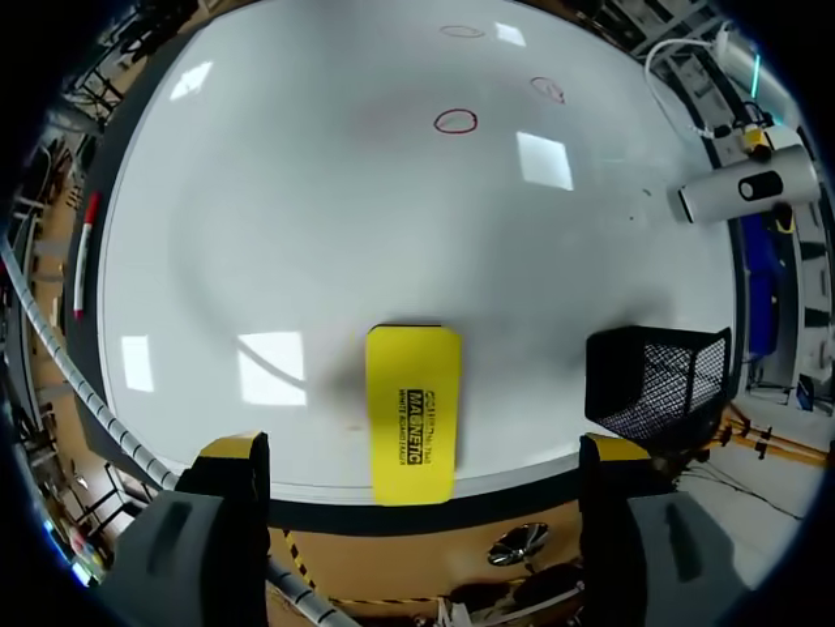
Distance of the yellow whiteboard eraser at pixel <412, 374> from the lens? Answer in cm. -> 14.0 centimetres
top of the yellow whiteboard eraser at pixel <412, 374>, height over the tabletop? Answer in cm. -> 2.7 centimetres
